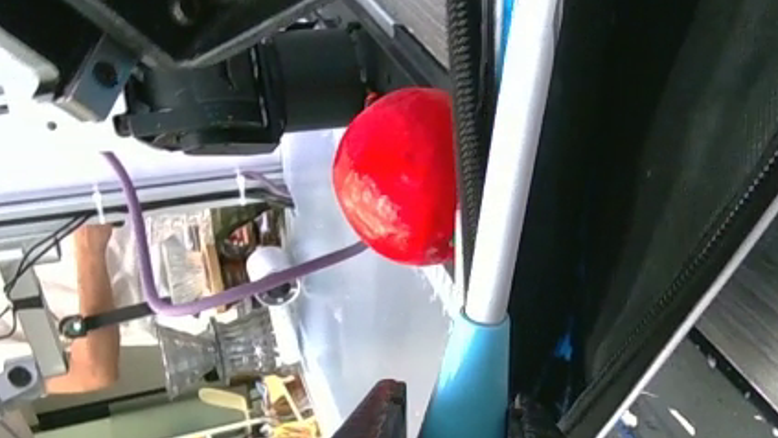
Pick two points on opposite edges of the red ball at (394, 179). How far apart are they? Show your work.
Physical span ≈ 7.4 cm
Opposite edges: (390, 93), (399, 262)
Span in the image = √((399 − 390)² + (262 − 93)²) = 169 px
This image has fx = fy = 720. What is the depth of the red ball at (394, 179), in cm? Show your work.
Distance from the camera = focal length × physical span ÷ span in the image = 720 × 7.4 ÷ 169 = 31.5 cm
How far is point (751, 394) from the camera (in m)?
0.221
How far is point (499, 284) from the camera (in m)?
0.122
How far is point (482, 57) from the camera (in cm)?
13.2
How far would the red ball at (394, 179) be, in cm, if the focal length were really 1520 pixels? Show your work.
Distance from the camera = focal length × physical span ÷ span in the image = 1520 × 7.4 ÷ 169 = 66.6 cm
